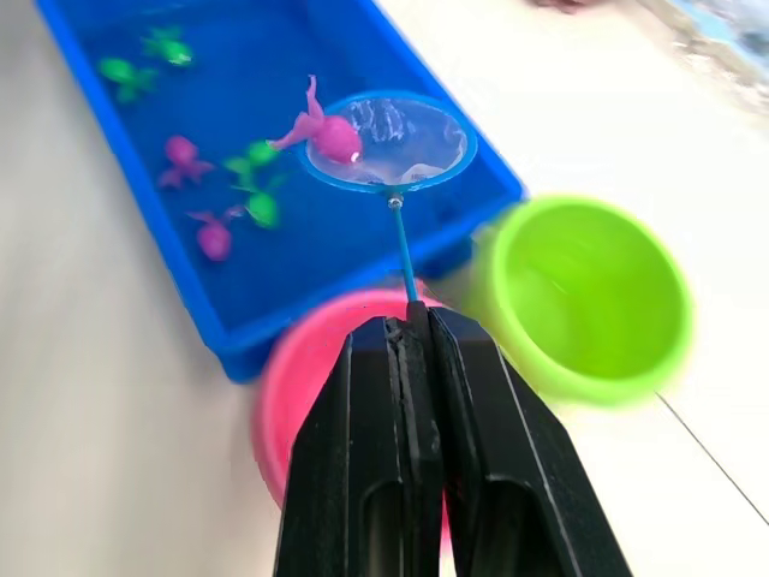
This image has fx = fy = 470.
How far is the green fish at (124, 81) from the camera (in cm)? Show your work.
Real size: about 3.2 cm
Edge pixels: (103, 75), (150, 90)
Size in pixels = sqrt((150 - 103)^2 + (90 - 75)^2) = 49 px
Distance = focal length * real size / size in pixels = 470 * 3.2 / 49 = 30.7 cm
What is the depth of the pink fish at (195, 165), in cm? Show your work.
Real size: about 2.6 cm
Edge pixels: (171, 161), (212, 169)
Size in pixels = sqrt((212 - 171)^2 + (169 - 161)^2) = 42 px
Distance = focal length * real size / size in pixels = 470 * 2.6 / 42 = 29.1 cm
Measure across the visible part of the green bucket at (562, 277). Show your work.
Real size: about 11.4 cm
Edge pixels: (507, 214), (659, 388)
Size in pixels = sqrt((659 - 507)^2 + (388 - 214)^2) = 231 px
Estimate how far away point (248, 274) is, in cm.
28.3
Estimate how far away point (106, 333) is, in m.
0.261
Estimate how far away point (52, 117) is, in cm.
30.6
